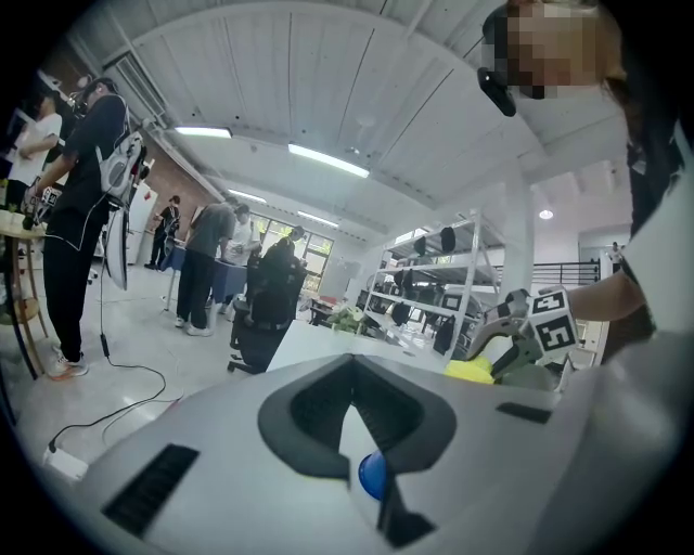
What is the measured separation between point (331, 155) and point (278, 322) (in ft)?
6.970

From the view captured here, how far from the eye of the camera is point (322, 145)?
2132mm

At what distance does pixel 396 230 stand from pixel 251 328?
398.0 centimetres

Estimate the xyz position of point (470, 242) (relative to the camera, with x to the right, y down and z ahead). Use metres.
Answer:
(1.369, -0.394, 1.601)

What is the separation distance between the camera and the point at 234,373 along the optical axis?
1.099 m

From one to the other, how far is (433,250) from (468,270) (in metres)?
1.176

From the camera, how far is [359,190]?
3.097 meters

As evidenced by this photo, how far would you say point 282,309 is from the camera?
51.10 inches

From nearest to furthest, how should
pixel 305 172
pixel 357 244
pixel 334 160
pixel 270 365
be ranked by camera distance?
pixel 270 365, pixel 334 160, pixel 305 172, pixel 357 244

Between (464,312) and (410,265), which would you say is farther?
(410,265)

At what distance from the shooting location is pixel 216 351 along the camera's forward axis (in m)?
1.238

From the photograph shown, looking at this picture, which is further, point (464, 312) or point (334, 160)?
point (334, 160)

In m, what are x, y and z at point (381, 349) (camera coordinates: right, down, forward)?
(0.129, 0.297, 0.629)

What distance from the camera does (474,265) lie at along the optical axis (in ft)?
3.692

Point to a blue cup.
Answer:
[373,475]

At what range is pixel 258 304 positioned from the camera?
1.165m

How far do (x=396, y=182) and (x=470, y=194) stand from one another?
3.843 feet

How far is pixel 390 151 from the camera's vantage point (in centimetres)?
192.6
